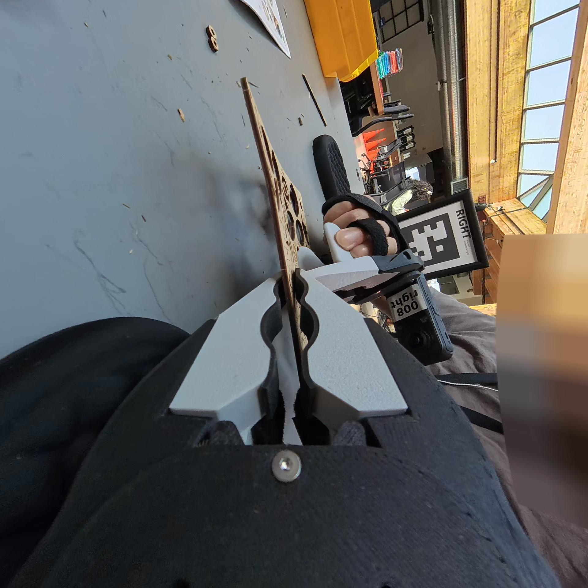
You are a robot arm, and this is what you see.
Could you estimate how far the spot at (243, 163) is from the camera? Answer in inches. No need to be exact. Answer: About 7 inches.
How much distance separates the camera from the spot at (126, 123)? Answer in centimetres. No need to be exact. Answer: Close to 11 centimetres.
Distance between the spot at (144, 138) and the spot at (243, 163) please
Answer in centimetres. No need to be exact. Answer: Close to 8 centimetres.
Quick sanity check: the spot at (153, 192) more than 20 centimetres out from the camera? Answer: No
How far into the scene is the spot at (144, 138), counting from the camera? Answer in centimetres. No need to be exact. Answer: Depth: 11 centimetres.
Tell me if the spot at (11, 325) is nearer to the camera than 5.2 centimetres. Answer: No
